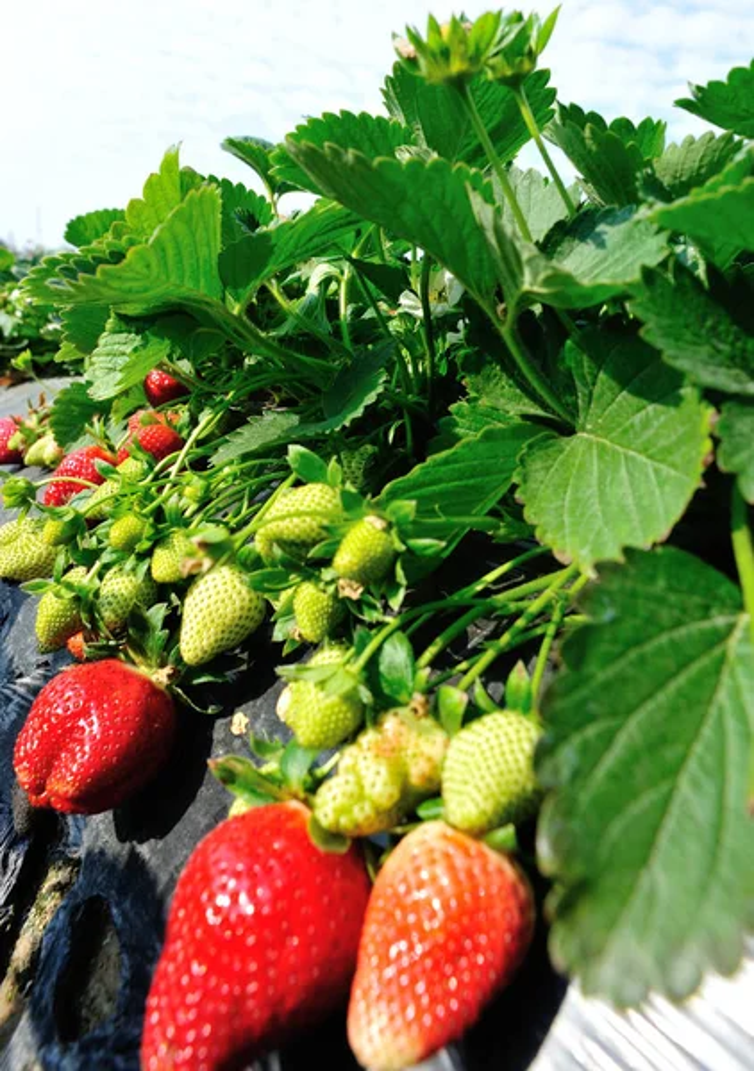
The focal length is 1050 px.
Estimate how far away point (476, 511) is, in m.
0.254
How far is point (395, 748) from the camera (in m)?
0.211
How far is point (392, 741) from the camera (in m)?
0.212
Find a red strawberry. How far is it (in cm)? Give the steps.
Location: (252, 941)
Edges: (174, 1070), (306, 809)
Size in the image = sqrt((306 - 174)^2 + (1070 - 809)^2) = 292 px
Physical size: about 5.7 cm
Depth = focal length * physical size / size in the image = 1050 * 5.7 / 292 = 20.5 cm
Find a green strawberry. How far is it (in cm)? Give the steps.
Location: (383, 775)
Edges: (326, 829), (436, 723)
Size in the image = sqrt((436 - 326)^2 + (829 - 723)^2) = 153 px
Physical size: about 3.0 cm
Depth = focal length * physical size / size in the image = 1050 * 3.0 / 153 = 20.6 cm
